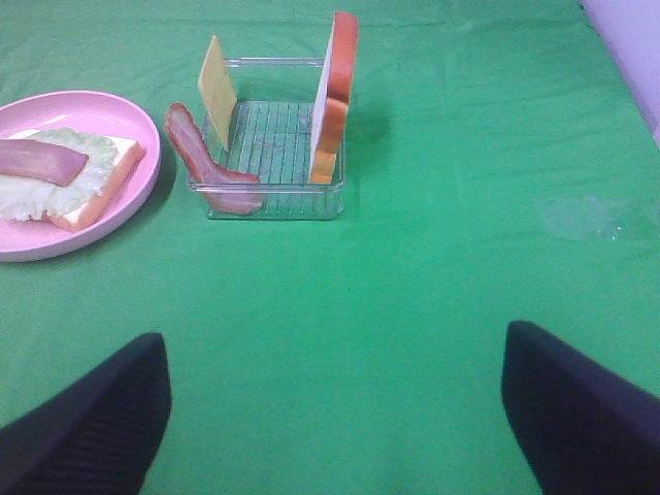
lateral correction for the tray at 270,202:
left
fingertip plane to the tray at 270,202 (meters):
0.332
